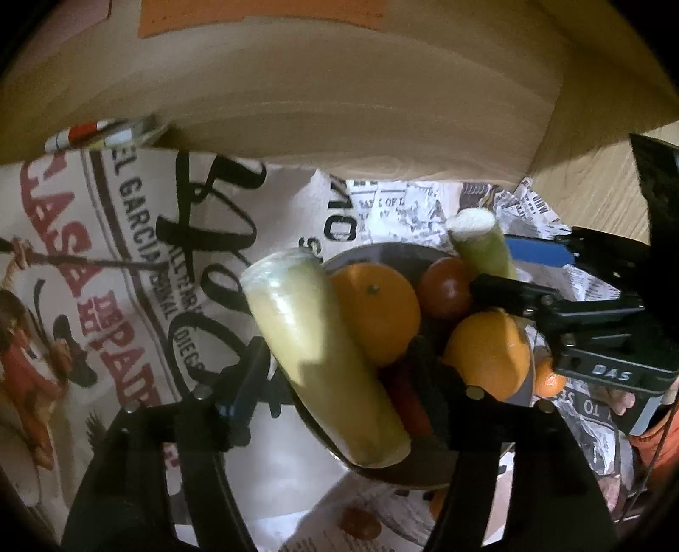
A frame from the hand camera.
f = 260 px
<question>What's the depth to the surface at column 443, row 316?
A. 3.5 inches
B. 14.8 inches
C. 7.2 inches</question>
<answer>C</answer>
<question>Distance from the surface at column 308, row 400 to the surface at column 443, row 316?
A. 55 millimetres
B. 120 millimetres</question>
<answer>B</answer>
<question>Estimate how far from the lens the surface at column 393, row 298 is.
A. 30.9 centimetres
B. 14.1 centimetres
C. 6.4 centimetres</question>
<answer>B</answer>
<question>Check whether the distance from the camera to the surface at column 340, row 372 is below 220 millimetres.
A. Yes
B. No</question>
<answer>A</answer>
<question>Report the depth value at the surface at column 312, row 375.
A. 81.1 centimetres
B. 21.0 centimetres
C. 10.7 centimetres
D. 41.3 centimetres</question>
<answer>C</answer>
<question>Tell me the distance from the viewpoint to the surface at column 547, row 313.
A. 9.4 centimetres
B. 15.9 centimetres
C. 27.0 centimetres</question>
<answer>A</answer>
